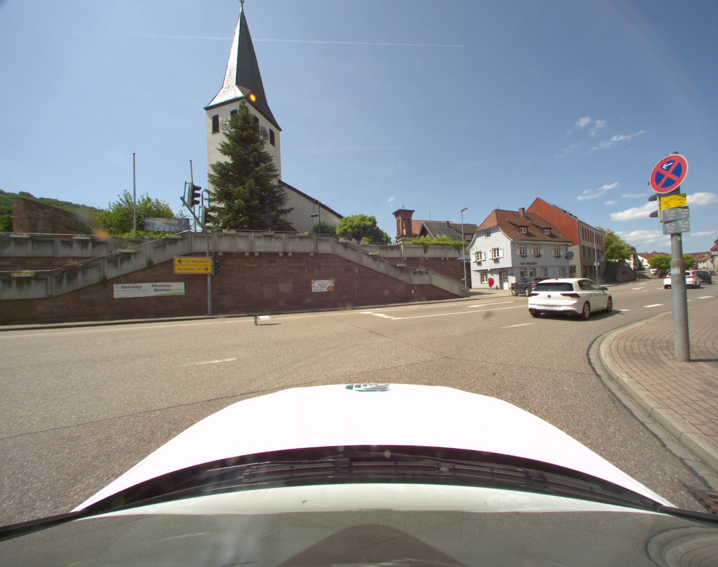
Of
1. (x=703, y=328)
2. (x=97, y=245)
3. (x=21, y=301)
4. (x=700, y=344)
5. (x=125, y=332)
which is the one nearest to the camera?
(x=700, y=344)

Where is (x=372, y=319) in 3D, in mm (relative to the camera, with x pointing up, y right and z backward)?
(-1535, 360, -11182)

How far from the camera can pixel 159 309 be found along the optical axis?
16.4m

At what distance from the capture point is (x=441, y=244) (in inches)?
1082

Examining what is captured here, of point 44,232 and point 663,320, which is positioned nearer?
point 663,320

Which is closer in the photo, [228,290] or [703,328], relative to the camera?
[703,328]

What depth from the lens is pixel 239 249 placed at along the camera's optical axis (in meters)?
17.6

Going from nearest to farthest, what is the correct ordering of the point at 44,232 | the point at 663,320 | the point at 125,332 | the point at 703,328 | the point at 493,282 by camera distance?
the point at 703,328, the point at 663,320, the point at 125,332, the point at 44,232, the point at 493,282

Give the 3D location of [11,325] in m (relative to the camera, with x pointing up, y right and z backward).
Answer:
(-2.18, -17.95, -13.69)

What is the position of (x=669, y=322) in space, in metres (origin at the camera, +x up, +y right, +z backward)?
(-1.16, 8.81, -7.74)

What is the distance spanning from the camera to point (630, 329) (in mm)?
7114

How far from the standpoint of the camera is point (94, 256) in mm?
17339

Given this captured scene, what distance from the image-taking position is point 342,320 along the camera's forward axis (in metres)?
11.2

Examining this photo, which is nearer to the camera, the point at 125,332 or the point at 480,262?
the point at 125,332

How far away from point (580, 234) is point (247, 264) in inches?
1785

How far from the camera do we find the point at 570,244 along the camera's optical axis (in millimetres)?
40448

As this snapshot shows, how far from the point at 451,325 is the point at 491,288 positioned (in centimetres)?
2777

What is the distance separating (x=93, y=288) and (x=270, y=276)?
375 inches

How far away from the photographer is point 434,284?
24.0 m

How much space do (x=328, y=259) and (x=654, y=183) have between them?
1767cm

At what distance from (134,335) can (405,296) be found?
17.9 metres

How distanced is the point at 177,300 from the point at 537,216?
41.7 meters

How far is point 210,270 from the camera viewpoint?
16.9 metres
